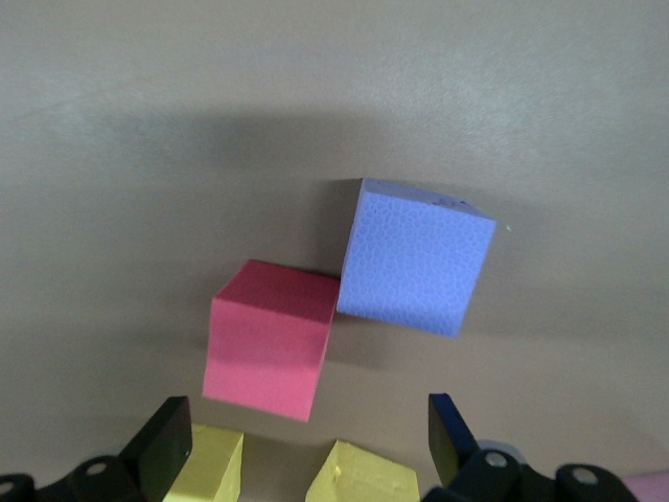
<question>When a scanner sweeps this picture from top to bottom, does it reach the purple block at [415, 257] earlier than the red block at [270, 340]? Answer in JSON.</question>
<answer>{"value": "yes"}</answer>
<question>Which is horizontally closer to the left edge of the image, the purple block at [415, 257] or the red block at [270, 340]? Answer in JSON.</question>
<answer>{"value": "the red block"}</answer>
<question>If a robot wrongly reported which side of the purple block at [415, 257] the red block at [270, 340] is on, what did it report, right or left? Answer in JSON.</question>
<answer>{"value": "right"}</answer>
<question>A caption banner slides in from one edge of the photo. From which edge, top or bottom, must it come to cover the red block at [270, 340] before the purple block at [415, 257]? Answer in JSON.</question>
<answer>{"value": "bottom"}</answer>
